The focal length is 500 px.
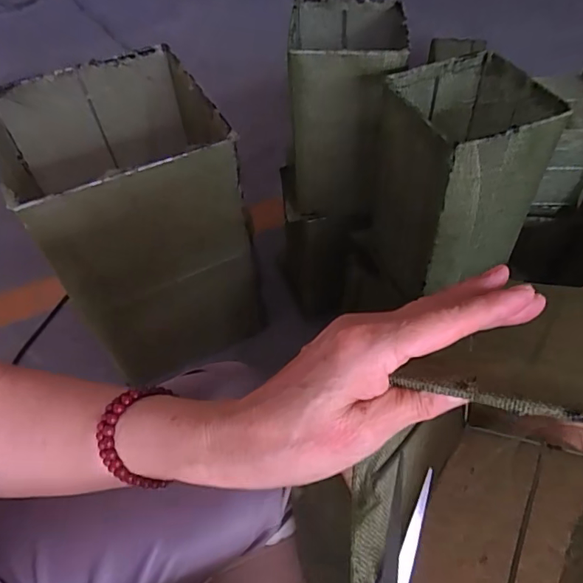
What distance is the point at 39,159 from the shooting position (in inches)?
31.61

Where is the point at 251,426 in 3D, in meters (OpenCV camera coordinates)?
(-0.018, 0.061, 0.221)

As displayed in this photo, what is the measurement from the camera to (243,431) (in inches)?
8.78

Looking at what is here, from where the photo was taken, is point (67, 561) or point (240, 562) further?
point (240, 562)

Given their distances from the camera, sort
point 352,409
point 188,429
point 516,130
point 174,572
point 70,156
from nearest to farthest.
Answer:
point 352,409 < point 188,429 < point 174,572 < point 516,130 < point 70,156

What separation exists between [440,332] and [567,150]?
623 millimetres

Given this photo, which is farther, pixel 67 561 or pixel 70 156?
pixel 70 156

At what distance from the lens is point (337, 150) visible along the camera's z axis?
0.694m

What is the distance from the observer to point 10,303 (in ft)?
3.357

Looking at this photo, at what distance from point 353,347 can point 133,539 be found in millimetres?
228

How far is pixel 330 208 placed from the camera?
767 mm

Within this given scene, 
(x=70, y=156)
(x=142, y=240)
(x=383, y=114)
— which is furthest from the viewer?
(x=70, y=156)

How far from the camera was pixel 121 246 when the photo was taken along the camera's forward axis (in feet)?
2.286

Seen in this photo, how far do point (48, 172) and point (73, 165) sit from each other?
4.0cm

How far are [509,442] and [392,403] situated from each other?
0.929 feet

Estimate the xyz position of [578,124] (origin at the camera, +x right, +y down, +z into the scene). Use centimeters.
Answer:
(39.0, -22.6, 67.8)

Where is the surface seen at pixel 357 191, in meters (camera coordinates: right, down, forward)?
(0.098, -0.146, 0.739)

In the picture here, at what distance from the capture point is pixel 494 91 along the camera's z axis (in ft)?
1.827

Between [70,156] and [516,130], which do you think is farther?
[70,156]

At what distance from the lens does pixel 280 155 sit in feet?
3.870

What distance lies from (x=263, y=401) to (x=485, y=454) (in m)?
0.296

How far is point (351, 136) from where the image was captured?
26.39 inches

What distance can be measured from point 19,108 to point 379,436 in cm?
74.4
